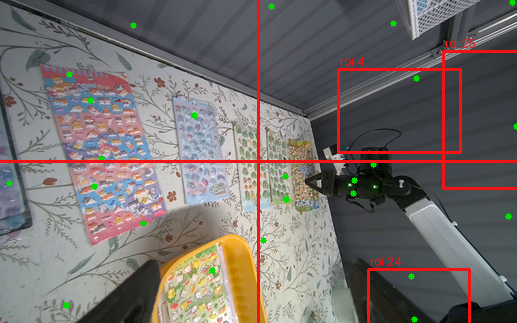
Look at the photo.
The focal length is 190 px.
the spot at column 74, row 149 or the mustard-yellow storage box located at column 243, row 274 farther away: mustard-yellow storage box located at column 243, row 274
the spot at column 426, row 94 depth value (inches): 23.6
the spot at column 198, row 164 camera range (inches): 14.4
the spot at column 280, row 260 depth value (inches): 18.7
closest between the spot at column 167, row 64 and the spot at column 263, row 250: spot at column 167, row 64
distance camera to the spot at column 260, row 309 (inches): 12.5
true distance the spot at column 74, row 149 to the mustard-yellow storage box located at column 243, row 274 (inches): 11.8
